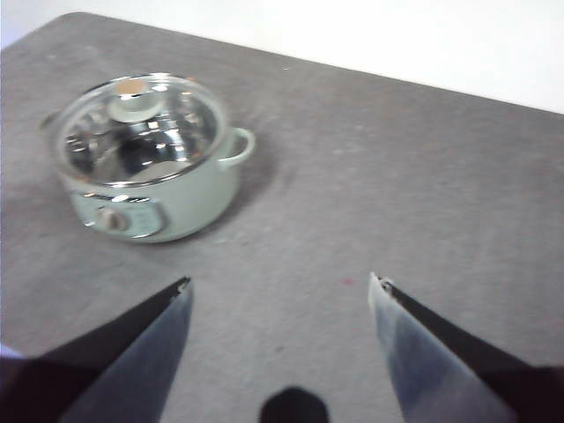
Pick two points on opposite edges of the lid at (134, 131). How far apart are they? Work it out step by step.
True size ≈ 22.4 cm
Edge pixels: (52, 153), (221, 108)
Size in pixels = √((221 - 52)² + (153 - 108)²) = 175 px
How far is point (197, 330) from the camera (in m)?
0.493
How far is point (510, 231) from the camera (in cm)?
59.2
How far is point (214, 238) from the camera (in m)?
0.582
